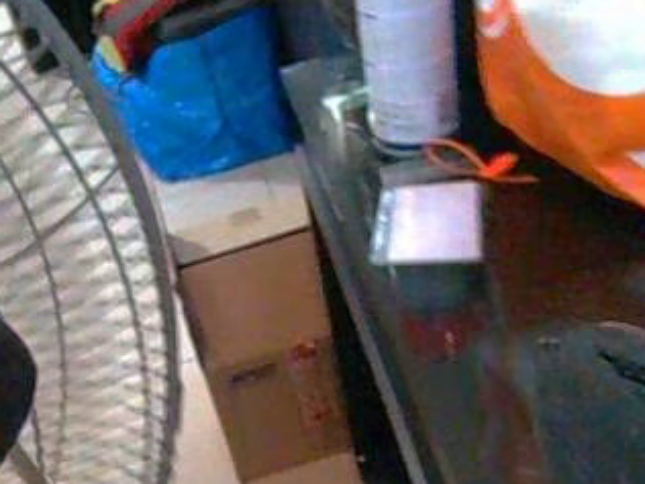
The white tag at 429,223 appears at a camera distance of 0.492 m.
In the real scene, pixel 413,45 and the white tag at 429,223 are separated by 0.105 m, point to point.
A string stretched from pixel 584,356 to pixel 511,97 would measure 0.391 m.
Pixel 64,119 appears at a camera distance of 0.260 m.
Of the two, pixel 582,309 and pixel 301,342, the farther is pixel 301,342.
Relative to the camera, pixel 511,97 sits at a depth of 0.467 m.
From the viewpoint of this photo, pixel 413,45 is 0.501 m away.
